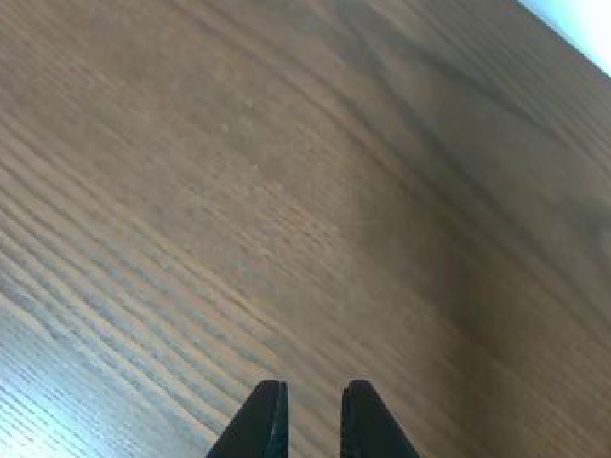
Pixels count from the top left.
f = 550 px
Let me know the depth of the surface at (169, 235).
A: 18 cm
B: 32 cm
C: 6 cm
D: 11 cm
B

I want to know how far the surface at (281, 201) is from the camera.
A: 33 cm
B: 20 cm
A

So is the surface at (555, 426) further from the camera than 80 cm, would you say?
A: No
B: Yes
A

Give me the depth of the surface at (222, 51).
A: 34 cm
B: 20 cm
A

